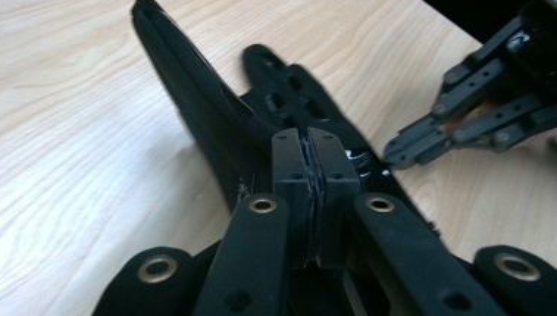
In this image, the depth of the spot at pixel [16, 158] is roughly 6.6 inches.
The real-world distance between the spot at pixel [407, 21] and the spot at pixel [346, 163] is approximately 12.4 inches.
The range from the camera to the spot at pixel [50, 206] is 6.4 inches.
